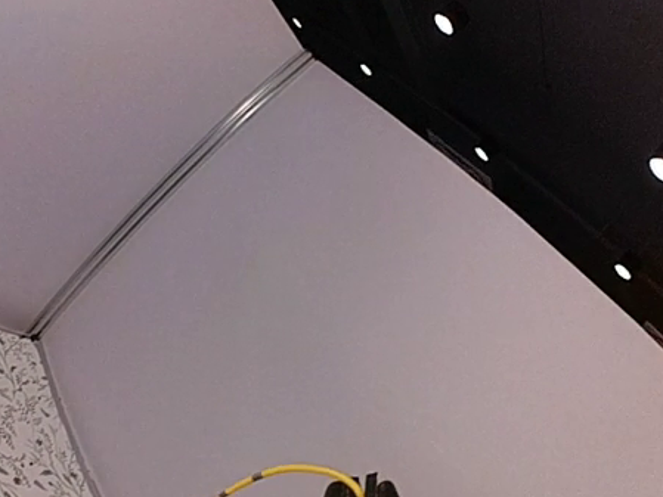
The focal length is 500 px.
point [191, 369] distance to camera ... 0.898 metres
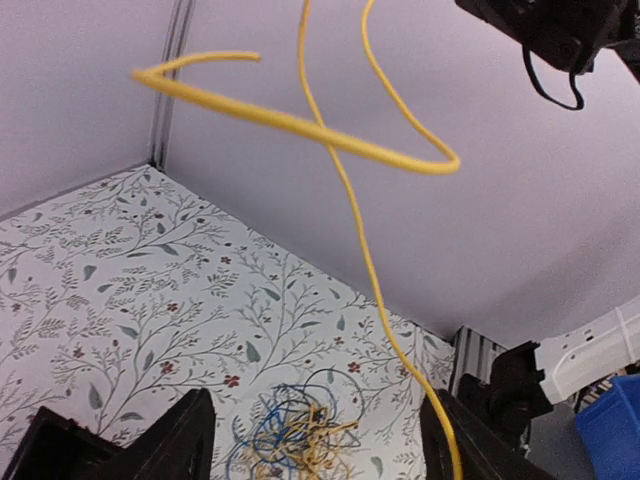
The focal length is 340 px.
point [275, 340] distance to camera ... 0.423 metres
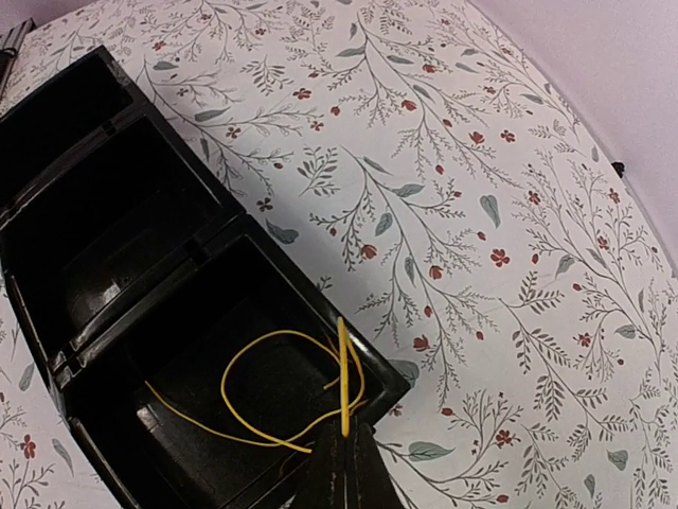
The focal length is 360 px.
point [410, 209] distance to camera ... 0.286 metres
